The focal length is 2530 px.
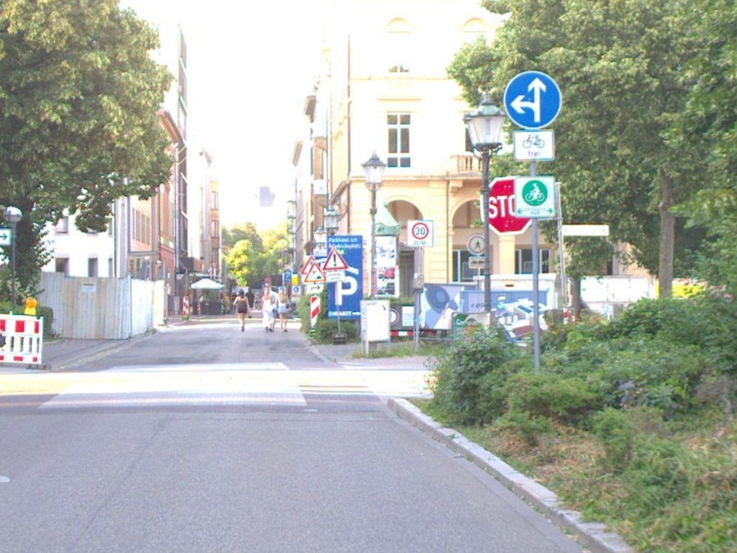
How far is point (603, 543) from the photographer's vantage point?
15.9m

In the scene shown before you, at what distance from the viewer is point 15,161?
5460cm

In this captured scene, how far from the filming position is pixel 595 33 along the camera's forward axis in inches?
2605

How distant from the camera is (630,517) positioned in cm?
1624

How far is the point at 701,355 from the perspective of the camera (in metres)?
26.7

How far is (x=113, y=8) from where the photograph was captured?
173 feet

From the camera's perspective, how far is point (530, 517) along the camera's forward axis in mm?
17738

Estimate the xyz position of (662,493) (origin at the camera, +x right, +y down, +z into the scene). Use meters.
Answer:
(1.76, 1.29, 15.13)

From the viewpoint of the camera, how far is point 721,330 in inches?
1076

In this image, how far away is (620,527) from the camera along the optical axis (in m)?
16.2

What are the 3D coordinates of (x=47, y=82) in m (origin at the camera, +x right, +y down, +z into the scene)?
(-6.79, -4.05, 53.25)
